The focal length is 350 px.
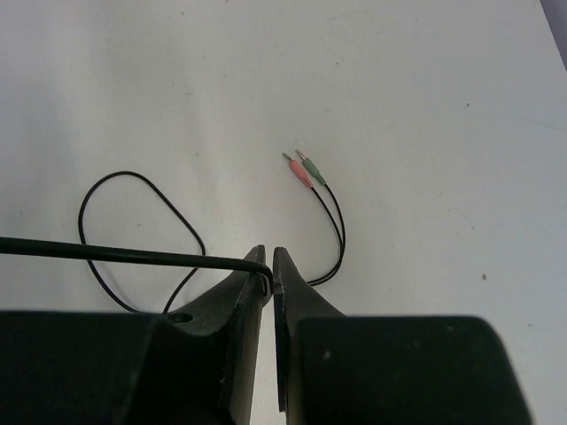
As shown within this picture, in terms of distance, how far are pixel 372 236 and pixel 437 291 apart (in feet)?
0.300

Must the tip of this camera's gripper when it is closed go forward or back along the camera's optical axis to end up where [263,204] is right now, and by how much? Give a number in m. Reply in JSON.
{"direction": "forward", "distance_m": 0.203}

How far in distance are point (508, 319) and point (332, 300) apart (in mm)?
381

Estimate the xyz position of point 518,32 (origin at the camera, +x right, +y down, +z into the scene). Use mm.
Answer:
(314, -248, 459)

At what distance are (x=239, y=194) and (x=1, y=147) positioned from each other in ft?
0.734

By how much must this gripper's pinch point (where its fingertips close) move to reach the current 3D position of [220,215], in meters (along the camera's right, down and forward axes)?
(-0.056, -0.019, 0.193)

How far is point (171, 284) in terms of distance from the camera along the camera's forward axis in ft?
1.057

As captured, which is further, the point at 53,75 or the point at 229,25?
the point at 229,25

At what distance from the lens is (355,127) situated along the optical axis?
388 mm

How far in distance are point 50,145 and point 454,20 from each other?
0.493 meters

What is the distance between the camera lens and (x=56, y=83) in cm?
33.8

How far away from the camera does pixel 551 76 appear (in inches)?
17.87

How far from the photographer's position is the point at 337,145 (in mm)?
379

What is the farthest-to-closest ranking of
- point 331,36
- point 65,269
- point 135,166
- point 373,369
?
point 331,36, point 135,166, point 65,269, point 373,369

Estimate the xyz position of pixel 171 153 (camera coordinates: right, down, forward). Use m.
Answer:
(-0.112, -0.064, 0.345)

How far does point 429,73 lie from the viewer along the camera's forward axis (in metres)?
0.420

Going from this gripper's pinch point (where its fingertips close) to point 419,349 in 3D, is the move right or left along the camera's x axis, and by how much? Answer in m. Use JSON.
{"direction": "right", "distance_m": 0.019}

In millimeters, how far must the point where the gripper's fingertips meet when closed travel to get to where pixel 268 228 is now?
199

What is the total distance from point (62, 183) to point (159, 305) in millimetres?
147

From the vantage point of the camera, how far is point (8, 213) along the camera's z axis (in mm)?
308

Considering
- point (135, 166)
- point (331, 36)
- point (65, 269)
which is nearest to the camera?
point (65, 269)

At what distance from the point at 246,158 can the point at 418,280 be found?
222 mm

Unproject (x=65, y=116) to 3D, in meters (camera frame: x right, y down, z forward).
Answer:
(-0.213, -0.099, 0.334)

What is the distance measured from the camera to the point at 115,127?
340 millimetres

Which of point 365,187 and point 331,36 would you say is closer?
point 365,187

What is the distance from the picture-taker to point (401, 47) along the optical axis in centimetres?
42.0

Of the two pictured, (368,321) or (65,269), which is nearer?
(368,321)
